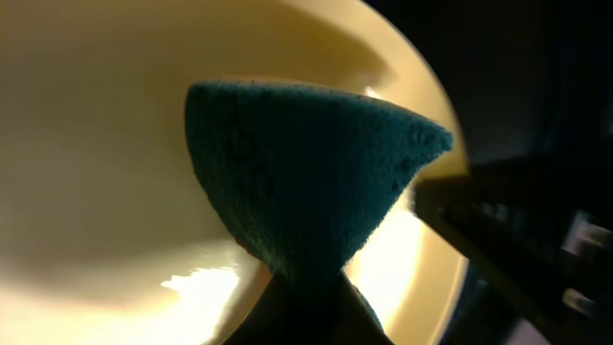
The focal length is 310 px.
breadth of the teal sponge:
54 mm.
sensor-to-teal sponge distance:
73 mm.
